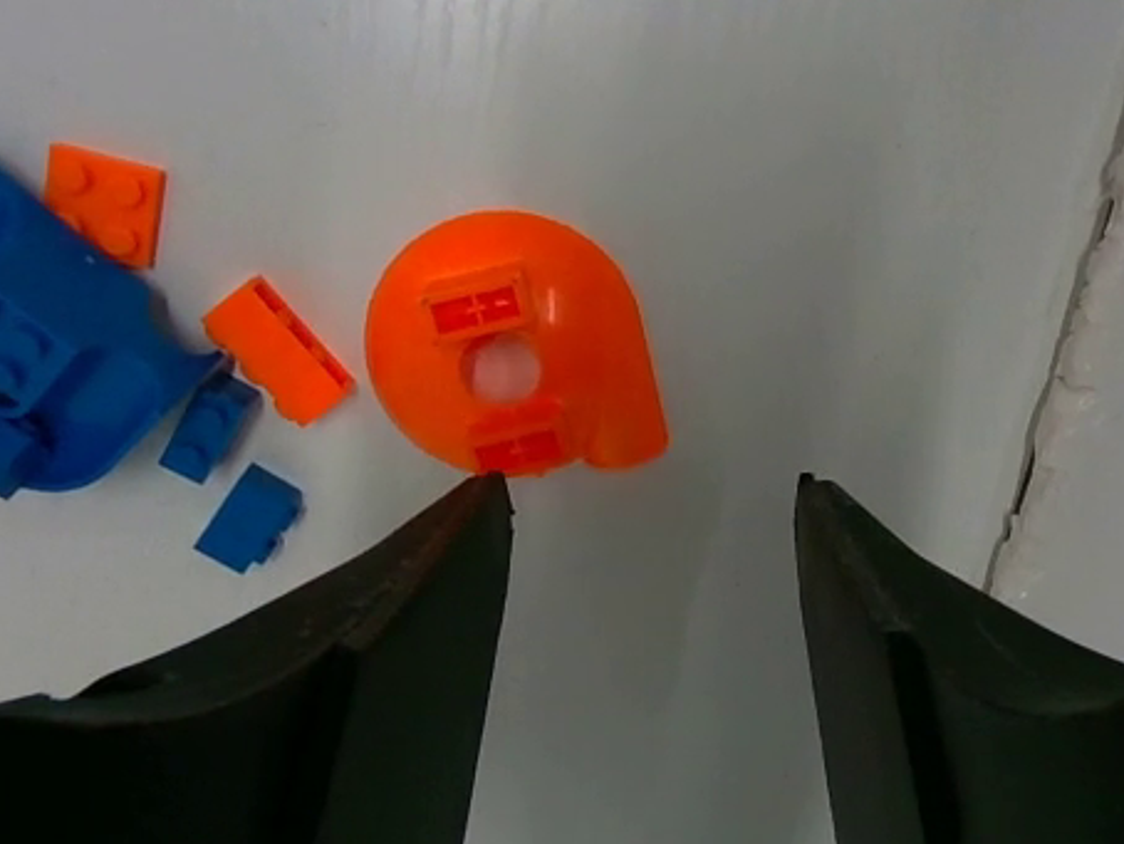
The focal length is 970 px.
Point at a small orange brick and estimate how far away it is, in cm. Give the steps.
Pixel: (102, 194)
Edges: (91, 241), (113, 159)
Apparent size = √((113 − 91)² + (241 − 159)²) = 85 px
Actual size ≈ 1.3 cm
Depth = focal length × actual size ÷ apparent size = 970 × 1.3 ÷ 85 = 14.8 cm
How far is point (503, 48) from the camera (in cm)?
15.1
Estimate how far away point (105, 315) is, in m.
0.14
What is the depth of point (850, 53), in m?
0.16
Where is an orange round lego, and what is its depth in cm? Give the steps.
Pixel: (503, 330)
Edges: (367, 353), (643, 332)
Apparent size = √((643 − 367)² + (353 − 332)²) = 277 px
Actual size ≈ 4.6 cm
Depth = focal length × actual size ÷ apparent size = 970 × 4.6 ÷ 277 = 16.1 cm
